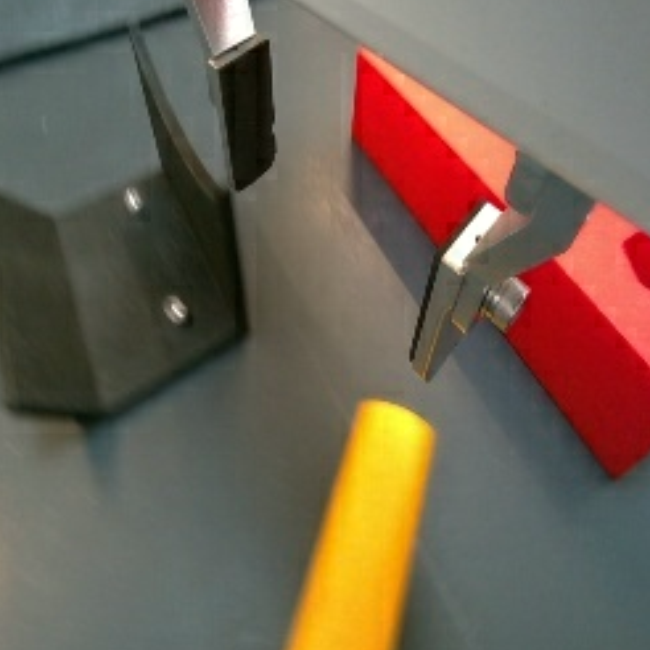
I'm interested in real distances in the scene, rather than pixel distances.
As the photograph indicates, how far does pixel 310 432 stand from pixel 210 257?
8.9 cm

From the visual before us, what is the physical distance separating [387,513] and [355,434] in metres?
0.032

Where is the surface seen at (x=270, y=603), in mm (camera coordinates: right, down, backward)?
(-22, 84, -164)

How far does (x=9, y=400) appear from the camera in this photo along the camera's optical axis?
15.9 centimetres

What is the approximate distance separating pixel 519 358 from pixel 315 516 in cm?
12.6

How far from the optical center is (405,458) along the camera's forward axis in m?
0.170

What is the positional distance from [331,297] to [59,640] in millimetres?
170

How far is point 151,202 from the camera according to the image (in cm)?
25.7

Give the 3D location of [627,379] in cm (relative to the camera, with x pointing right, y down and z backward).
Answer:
(12.5, 1.7, -17.2)

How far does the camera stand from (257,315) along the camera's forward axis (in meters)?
0.229

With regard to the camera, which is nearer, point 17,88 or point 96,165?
point 96,165

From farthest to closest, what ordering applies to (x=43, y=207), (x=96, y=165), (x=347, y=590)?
(x=96, y=165) > (x=43, y=207) > (x=347, y=590)

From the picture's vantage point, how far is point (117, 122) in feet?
1.003

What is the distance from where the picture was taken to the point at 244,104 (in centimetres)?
14.6

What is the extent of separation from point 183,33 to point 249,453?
12.50 inches

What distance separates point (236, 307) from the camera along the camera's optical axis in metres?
0.206

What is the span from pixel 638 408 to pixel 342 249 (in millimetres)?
156

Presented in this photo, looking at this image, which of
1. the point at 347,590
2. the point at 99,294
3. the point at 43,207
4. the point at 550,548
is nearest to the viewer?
the point at 347,590

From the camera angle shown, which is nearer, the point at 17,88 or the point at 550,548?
the point at 550,548

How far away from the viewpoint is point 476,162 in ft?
0.710

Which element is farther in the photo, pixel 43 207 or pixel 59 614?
pixel 43 207

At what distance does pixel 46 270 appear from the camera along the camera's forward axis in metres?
0.216

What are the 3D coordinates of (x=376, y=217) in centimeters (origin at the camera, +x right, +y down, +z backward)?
(3.3, -5.2, -26.8)
